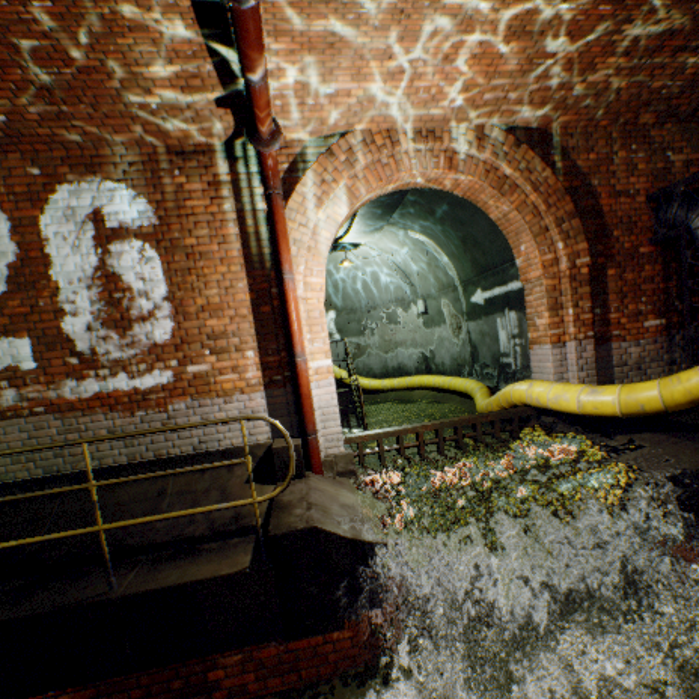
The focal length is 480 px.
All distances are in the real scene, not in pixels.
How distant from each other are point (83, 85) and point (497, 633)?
268 inches

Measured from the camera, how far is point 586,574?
4.69 m

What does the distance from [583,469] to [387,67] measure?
201 inches

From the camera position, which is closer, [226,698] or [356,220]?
[226,698]

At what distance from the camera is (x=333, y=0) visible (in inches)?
180

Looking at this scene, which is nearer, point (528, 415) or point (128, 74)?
point (128, 74)

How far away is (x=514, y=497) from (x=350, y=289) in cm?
1112

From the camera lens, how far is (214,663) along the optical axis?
13.5ft

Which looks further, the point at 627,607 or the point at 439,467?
the point at 439,467

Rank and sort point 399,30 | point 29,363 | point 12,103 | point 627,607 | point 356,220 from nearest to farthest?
point 627,607, point 399,30, point 12,103, point 29,363, point 356,220

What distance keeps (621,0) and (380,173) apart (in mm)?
3071

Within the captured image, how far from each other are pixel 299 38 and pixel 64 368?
14.8ft

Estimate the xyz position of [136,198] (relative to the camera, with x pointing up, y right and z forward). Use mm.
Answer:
(1777, -2519, 6322)

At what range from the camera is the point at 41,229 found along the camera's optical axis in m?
6.21

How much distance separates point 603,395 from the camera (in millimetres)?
5679

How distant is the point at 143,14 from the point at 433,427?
214 inches

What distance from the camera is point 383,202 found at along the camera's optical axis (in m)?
9.86

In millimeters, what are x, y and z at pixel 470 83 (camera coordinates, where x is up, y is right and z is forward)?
(3076, 1450, 5873)

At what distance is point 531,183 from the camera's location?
6.71 m

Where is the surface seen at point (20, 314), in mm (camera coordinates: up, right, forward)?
(372, -3826, 6173)

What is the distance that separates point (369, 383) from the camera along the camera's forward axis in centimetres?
1576

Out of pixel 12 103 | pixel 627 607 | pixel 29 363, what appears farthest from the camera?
pixel 29 363

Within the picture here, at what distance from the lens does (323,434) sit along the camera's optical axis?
654 cm
